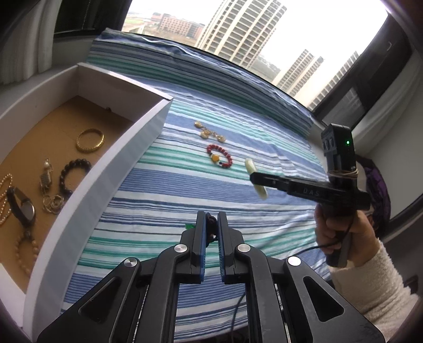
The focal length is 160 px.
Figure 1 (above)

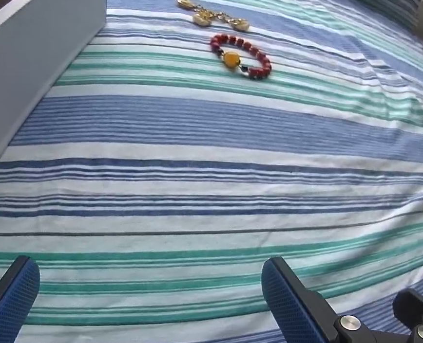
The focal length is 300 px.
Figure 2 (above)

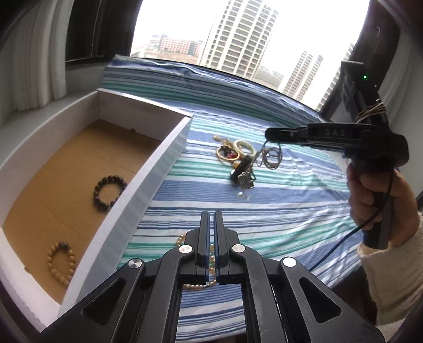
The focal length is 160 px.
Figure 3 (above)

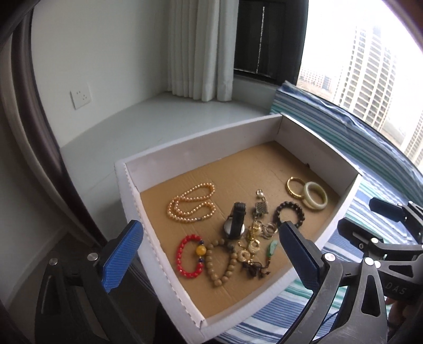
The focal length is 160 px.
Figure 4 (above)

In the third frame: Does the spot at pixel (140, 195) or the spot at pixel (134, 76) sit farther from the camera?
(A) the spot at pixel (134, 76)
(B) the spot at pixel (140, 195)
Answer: (A) the spot at pixel (134, 76)
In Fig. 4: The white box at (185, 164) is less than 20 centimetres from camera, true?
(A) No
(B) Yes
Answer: (A) No
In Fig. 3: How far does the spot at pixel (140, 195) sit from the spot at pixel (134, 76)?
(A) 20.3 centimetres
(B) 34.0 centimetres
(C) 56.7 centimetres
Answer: (C) 56.7 centimetres
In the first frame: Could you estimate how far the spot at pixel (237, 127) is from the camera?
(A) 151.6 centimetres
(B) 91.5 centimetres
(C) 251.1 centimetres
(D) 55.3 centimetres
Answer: (D) 55.3 centimetres
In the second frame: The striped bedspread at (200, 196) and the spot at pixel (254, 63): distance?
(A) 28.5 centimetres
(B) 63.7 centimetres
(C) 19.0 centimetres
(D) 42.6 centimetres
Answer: (C) 19.0 centimetres
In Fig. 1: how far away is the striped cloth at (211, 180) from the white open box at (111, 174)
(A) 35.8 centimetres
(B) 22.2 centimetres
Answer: (B) 22.2 centimetres
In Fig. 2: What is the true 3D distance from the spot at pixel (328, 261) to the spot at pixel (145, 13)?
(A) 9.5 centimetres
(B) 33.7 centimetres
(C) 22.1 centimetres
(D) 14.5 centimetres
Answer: (B) 33.7 centimetres
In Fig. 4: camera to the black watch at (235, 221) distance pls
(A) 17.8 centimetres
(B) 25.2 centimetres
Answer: (B) 25.2 centimetres
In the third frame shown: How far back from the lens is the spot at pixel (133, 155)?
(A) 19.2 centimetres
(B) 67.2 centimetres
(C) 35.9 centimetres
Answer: (C) 35.9 centimetres
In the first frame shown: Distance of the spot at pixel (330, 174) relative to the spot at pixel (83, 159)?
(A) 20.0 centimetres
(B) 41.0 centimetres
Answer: (B) 41.0 centimetres
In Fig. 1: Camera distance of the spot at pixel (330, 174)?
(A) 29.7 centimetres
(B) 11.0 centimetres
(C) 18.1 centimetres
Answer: (C) 18.1 centimetres
